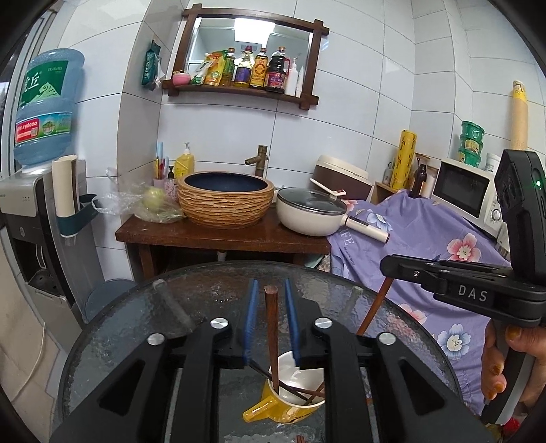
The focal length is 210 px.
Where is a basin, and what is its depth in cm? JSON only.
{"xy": [225, 197], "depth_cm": 65.0}
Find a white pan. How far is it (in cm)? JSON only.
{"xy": [310, 211], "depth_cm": 71.0}
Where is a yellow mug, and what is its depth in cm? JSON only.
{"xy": [286, 405], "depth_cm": 16.7}
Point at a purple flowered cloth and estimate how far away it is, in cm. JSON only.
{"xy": [426, 245], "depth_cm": 73.7}
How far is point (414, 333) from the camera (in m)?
0.385
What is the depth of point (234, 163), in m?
1.028
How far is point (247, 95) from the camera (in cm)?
88.4
